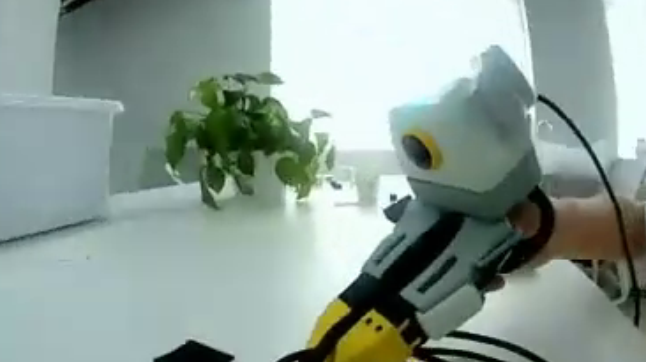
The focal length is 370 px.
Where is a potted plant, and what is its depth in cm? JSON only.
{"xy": [240, 131], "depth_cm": 82.4}
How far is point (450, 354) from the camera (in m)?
0.21
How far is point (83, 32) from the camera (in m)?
3.34
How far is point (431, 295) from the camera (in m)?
0.17
